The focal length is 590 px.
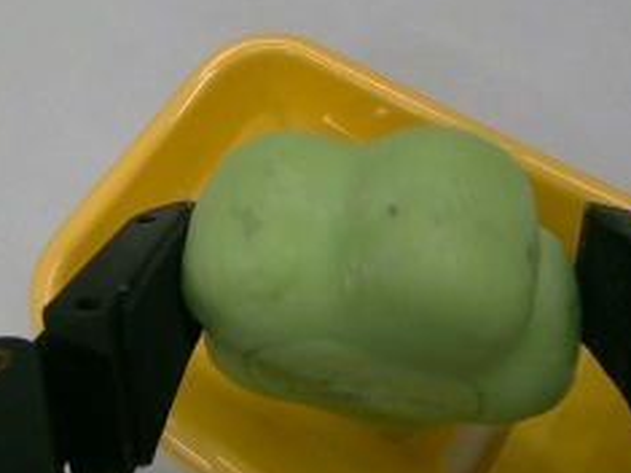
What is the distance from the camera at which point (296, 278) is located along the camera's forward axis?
0.074 meters

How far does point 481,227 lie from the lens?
0.070m

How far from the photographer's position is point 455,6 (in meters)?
0.188

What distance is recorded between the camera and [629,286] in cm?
7.9

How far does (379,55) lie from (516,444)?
120 millimetres

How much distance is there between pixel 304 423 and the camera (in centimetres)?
14.1

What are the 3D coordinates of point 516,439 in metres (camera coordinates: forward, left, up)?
(0.137, -0.047, -0.048)

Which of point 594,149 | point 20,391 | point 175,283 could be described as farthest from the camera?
point 594,149

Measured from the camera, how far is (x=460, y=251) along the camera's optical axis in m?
0.068

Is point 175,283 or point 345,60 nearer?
point 175,283

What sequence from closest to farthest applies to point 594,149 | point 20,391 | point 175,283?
point 20,391, point 175,283, point 594,149

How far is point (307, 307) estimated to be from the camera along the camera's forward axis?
7.4 centimetres

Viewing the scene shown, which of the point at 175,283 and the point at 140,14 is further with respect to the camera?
the point at 140,14

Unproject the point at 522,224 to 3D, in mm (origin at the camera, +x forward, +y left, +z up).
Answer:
(73, -26, 2)

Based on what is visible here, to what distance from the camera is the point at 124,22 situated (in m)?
0.201

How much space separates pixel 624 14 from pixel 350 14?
87 millimetres

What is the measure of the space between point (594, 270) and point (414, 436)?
0.230 ft

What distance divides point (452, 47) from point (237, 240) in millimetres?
133

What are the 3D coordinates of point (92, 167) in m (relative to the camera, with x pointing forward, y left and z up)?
(0.181, 0.068, 0.021)

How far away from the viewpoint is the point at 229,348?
0.079 metres

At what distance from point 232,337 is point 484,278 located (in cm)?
3.3

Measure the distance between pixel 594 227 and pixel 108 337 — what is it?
2.72 inches

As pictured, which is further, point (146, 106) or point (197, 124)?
point (146, 106)
